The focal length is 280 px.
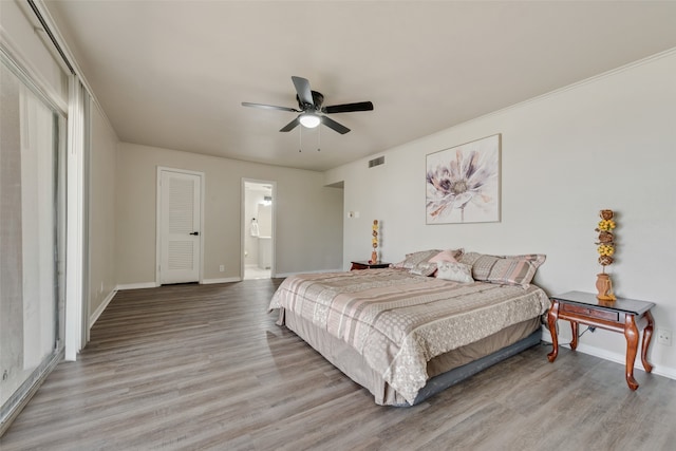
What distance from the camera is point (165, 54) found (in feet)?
7.88

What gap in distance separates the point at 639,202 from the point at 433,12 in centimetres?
236

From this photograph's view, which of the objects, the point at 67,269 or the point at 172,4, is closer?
the point at 172,4

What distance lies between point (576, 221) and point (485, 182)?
1.03 m

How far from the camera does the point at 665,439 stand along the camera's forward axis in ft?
5.17

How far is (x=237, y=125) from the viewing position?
3939 mm

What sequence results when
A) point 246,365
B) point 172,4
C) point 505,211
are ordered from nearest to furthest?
1. point 172,4
2. point 246,365
3. point 505,211

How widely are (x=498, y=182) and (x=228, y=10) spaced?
3.19 metres

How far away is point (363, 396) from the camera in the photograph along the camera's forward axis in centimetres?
194

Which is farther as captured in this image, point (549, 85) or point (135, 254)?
point (135, 254)

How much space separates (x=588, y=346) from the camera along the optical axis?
2.68m

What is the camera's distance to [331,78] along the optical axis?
272 cm

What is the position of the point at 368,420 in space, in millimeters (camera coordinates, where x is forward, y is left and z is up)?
(1691, -180, -1171)

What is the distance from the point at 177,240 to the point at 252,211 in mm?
3156

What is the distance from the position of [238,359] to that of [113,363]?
0.98m

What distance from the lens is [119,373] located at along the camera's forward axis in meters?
2.17

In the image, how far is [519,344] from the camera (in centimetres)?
263

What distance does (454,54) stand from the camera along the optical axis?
2.35m

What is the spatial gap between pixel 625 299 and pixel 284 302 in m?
3.15

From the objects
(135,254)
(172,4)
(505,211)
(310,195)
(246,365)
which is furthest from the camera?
(310,195)

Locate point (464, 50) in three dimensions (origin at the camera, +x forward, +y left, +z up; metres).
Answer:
(2.30, -1.03, 1.43)

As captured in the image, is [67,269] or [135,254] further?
[135,254]

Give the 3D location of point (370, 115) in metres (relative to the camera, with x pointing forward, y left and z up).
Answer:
(3.57, -0.41, 1.39)
